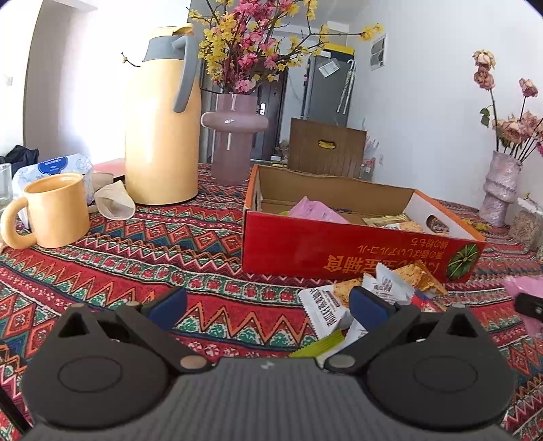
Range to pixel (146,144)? 35.0cm.
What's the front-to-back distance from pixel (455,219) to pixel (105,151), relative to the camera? 222.5cm.
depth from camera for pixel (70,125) 238.8cm.
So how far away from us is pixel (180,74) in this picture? 32.4cm.
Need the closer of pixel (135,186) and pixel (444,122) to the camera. Pixel (135,186).
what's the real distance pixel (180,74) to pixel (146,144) 12.1cm.
